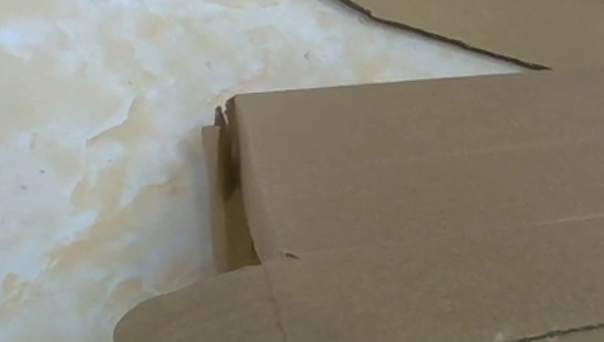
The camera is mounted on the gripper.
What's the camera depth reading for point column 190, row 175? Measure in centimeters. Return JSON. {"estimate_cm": 23.6}
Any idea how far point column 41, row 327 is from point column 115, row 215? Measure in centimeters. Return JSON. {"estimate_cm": 4.4}
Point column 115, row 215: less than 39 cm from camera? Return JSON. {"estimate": true}
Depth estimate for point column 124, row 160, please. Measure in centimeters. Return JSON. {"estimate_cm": 23.1}
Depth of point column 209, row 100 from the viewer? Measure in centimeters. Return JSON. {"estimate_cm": 25.2}
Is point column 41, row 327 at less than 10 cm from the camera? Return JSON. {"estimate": false}
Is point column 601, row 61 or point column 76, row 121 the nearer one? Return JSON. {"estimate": "point column 76, row 121"}
